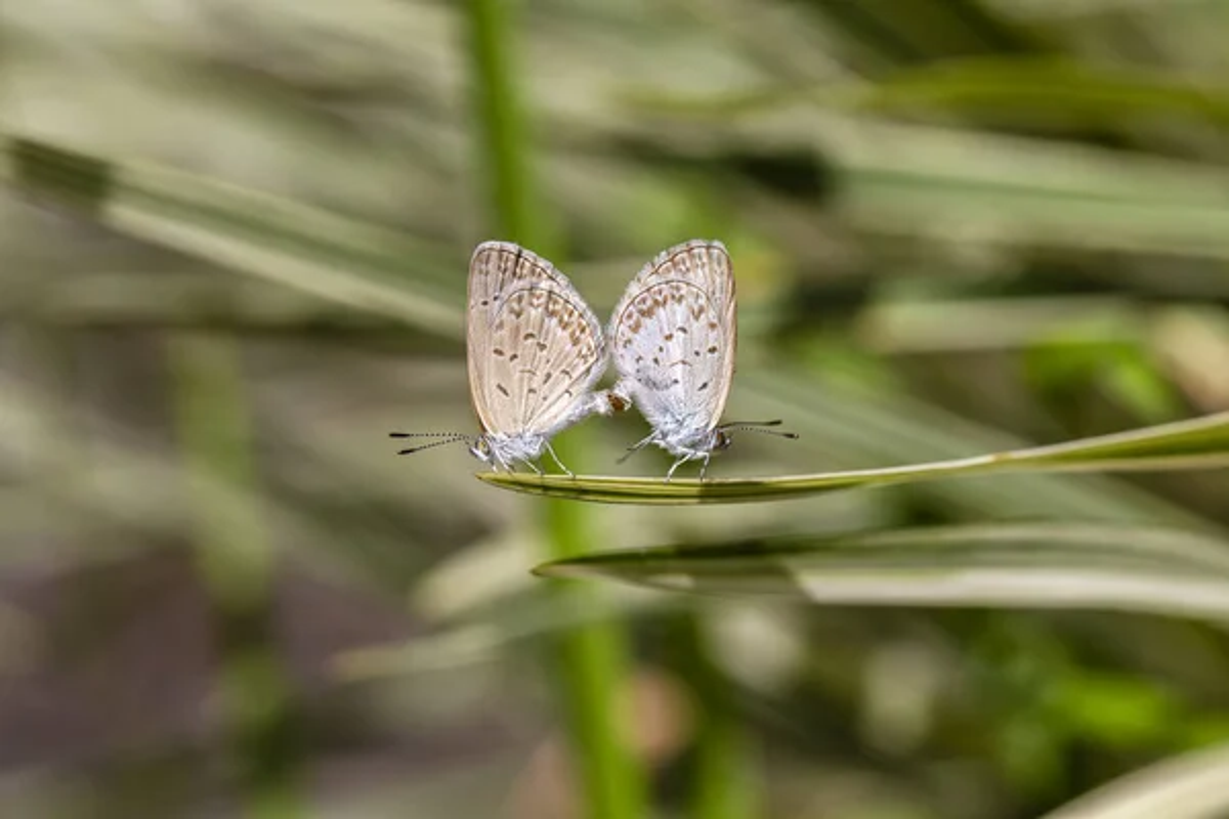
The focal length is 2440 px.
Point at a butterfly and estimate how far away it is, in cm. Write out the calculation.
Location: (681, 351)
Opposite edges: (672, 476), (676, 246)
Apparent span = √((676 − 672)² + (476 − 246)²) = 230 px
True span ≈ 1.4 cm
Distance from the camera = focal length × true span ÷ apparent span = 2440 × 1.4 ÷ 230 = 14.9 cm
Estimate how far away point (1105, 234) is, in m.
0.203
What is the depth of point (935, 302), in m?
0.203
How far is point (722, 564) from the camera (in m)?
0.135
